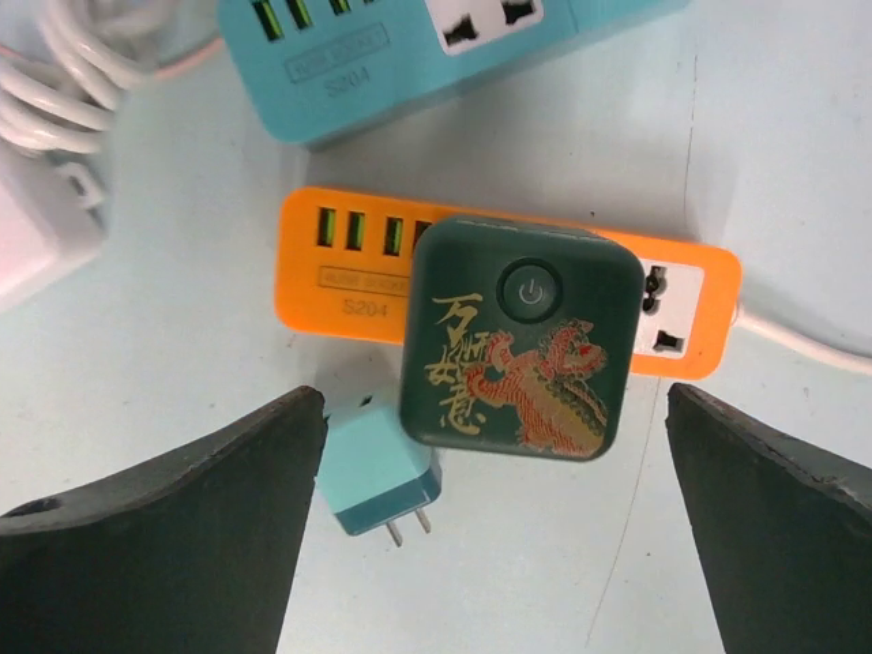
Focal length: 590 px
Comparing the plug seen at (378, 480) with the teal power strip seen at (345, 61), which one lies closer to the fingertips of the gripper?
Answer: plug
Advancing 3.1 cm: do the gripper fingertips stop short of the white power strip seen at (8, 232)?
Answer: yes
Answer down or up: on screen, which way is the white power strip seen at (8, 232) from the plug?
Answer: up
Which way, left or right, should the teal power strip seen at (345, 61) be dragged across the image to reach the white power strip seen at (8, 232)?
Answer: left
